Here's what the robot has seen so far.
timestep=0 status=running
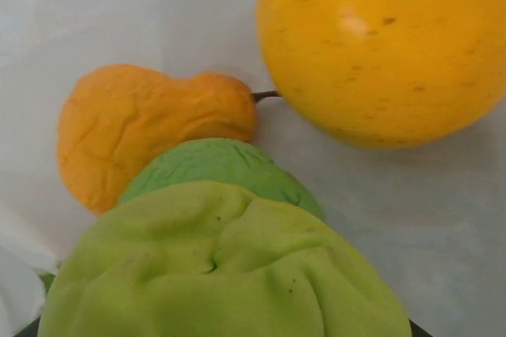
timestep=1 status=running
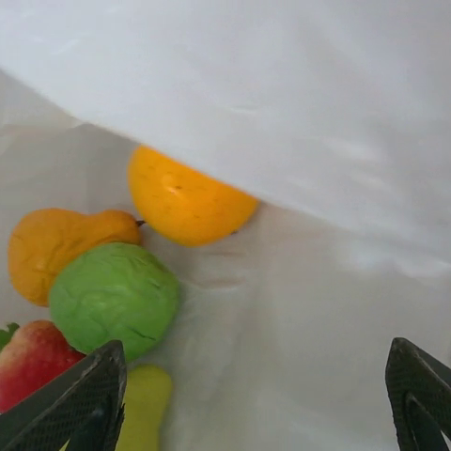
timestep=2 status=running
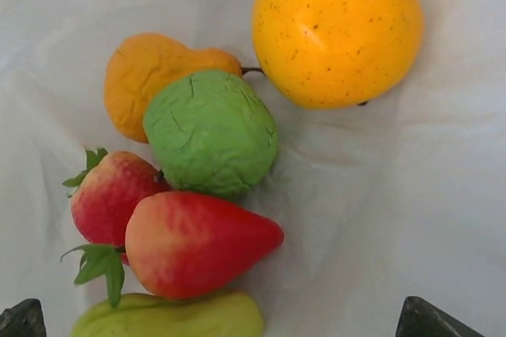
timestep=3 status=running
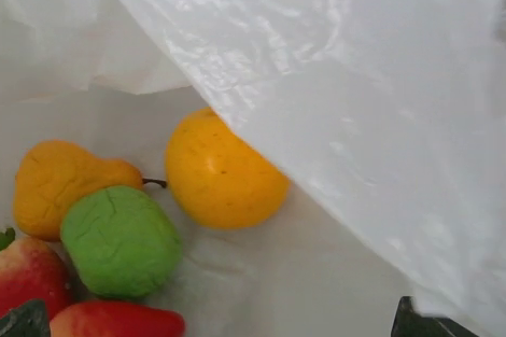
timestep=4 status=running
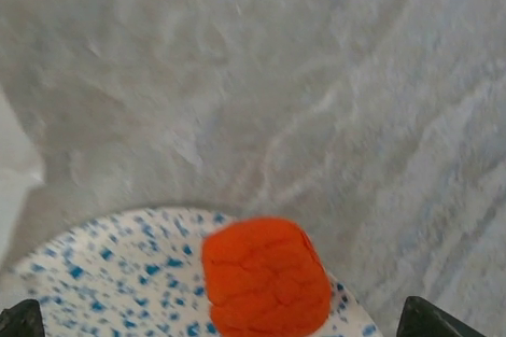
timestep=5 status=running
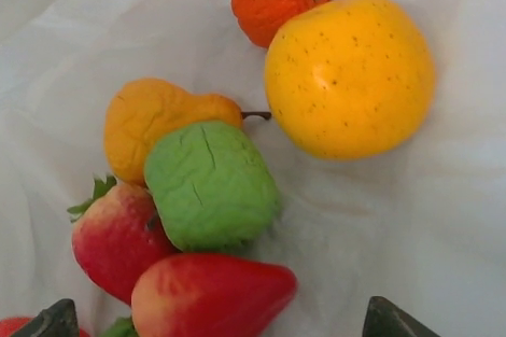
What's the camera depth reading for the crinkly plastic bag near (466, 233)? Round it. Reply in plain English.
The distance between the lens and the crinkly plastic bag near (466, 233) is 18 cm.
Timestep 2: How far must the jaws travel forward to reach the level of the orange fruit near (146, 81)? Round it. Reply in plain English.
Along the gripper's pointing direction, the orange fruit near (146, 81) lies ahead of the fingertips by 16 cm.
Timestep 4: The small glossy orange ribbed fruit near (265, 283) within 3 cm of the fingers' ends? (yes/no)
no
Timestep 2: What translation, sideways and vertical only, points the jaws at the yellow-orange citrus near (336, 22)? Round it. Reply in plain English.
You point straight at the yellow-orange citrus near (336, 22) after moving 5 cm to the right and 5 cm up.
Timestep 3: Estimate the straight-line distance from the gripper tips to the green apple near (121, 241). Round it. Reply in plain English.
The gap between the jaw tips and the green apple near (121, 241) is about 14 cm.
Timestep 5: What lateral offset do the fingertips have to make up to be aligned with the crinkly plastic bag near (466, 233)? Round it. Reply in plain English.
To line the gripper up with the crinkly plastic bag near (466, 233), it needs to move 11 cm to the right.
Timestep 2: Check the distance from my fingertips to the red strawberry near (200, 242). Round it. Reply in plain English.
The straight-line distance between the gripper tips and the red strawberry near (200, 242) is 9 cm.
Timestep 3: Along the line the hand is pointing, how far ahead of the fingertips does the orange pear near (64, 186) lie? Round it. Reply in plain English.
The approach-axis offset between the TCP and the orange pear near (64, 186) is 16 cm.
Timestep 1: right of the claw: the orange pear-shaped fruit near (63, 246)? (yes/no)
no
